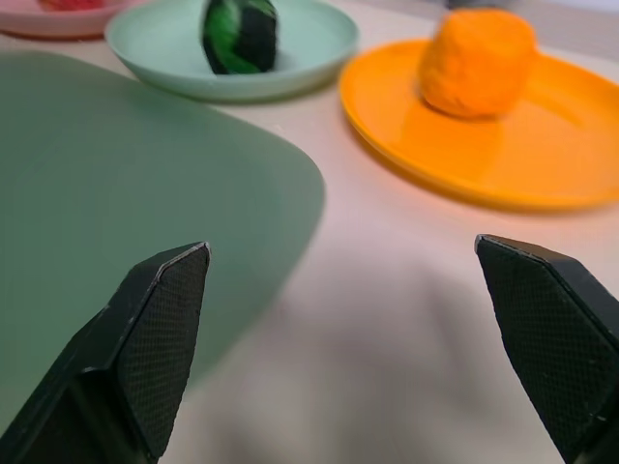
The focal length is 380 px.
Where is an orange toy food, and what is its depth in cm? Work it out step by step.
Location: (478, 60)
Opposite edges: (430, 45), (525, 81)
Apparent size = √((525 - 430)² + (81 - 45)²) = 102 px
Physical size ≈ 6.5 cm
Distance from the camera = focal length · physical size / apparent size = 380 · 6.5 / 102 = 24.2 cm
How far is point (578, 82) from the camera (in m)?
0.270
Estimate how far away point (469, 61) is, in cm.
22.5
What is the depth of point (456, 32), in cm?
22.4
